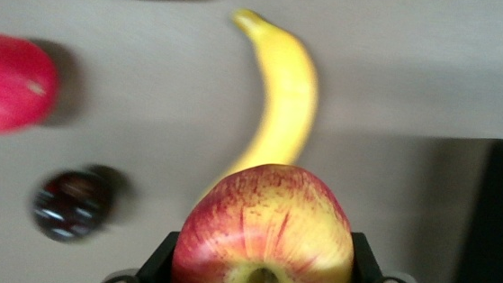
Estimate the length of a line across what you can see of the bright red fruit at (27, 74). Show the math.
Physical size ≈ 6.4 cm
Edges: (27, 41), (27, 125)
Apparent size = 125 - 41 = 84 px
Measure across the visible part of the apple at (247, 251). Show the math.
Physical size ≈ 6.6 cm
Edges: (174, 251), (352, 251)
Apparent size = 352 - 174 = 178 px
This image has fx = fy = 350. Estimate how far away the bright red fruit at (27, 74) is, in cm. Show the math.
Depth = focal length × physical size / apparent size = 350 × 6.4 / 84 = 26.7 cm
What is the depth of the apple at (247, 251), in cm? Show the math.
Depth = focal length × physical size / apparent size = 350 × 6.6 / 178 = 13.0 cm
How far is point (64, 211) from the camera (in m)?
0.269
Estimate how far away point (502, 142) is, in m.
0.309
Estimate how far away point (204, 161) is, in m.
0.316
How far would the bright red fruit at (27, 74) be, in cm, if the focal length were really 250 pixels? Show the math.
Depth = focal length × physical size / apparent size = 250 × 6.4 / 84 = 19.0 cm
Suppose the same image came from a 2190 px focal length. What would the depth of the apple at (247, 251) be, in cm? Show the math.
Depth = focal length × physical size / apparent size = 2190 × 6.6 / 178 = 81.2 cm
